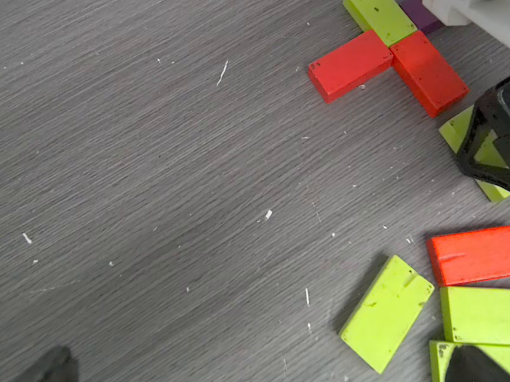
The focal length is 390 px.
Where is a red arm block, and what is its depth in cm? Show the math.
Position in the image: (423, 68)
Opposite edges: (401, 40), (451, 105)
Apparent size = √((451 − 401)² + (105 − 40)²) = 82 px
Real size ≈ 5.9 cm
Distance from the camera = focal length × real size ÷ apparent size = 390 × 5.9 ÷ 82 = 28.1 cm
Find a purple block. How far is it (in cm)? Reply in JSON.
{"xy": [423, 24], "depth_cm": 30.7}
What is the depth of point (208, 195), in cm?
28.8
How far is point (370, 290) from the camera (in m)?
0.24
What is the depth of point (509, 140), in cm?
18.7
